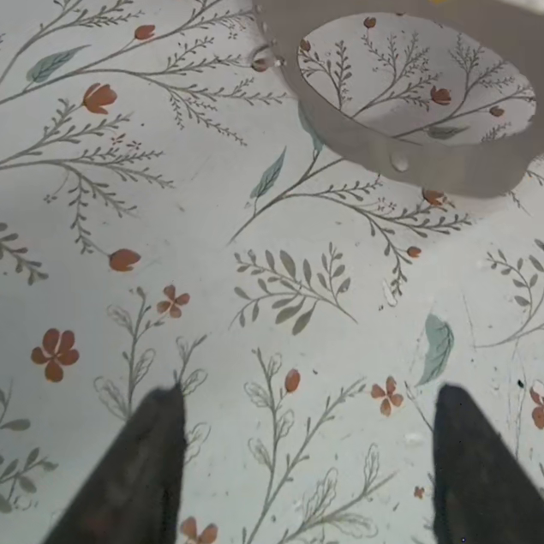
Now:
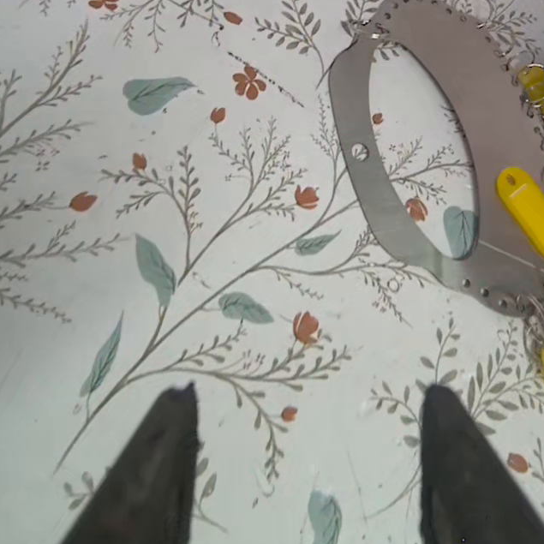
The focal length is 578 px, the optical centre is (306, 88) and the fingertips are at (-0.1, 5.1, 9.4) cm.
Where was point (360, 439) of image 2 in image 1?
[475, 287]
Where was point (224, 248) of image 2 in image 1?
[368, 119]
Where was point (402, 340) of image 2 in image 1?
[520, 222]
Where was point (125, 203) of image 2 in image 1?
[292, 72]
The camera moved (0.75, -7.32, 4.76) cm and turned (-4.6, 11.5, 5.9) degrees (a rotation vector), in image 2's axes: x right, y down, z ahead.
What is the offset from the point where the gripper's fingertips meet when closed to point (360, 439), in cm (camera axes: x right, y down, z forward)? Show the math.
Match in image 1: (475, 287)
Lens distortion: small
Without the rotation = (475, 287) rotated by (4.6, -11.5, -5.9) degrees = (368, 218)
Parallax in y = 218 - 439 = -221 px
Pixels from centre = 218 - 88 = 130 px
Depth = (focal length · move down - pixels from centre · move ahead) / parallax = (578 · (-7.32) - 130 · 4.76) / (-221) = (-4230.96 - 618.8) / (-221) = -4849.76 / (-221) = 21.9 cm
Right of the camera ≈ 2.1 cm
Down from the camera ≈ 12.5 cm
From the fingertips = (right, down, depth) - fingertips = (2.1, 12.5, 21.9) - (-0.1, 5.1, 9.4) = (2.2, 7.4, 12.5) cm
If I closed now, would that point be between the fingertips? no
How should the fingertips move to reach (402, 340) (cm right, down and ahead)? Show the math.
Match in image 1: (520, 222)
Lens distortion: small
Without the rotation = (520, 222) rotated by (4.6, -11.5, -5.9) degrees = (403, 153)
Parallax in y = 153 - 340 = -187 px
Pixels from centre = 153 - 88 = 65 px
Depth = (focal length · move down - pixels from centre · move ahead) / parallax = (578 · (-7.32) - 65 · 4.76) / (-187) = (-4230.96 - 309.4) / (-187) = -4540.36 / (-187) = 24.3 cm
Right of the camera ≈ 4.1 cm
Down from the camera ≈ 9.9 cm
From the fingertips = (right, down, depth) - fingertips = (4.1, 9.9, 24.3) - (-0.1, 5.1, 9.4) = (4.2, 4.8, 14.9) cm
If I closed now, would that point be between the fingertips? no
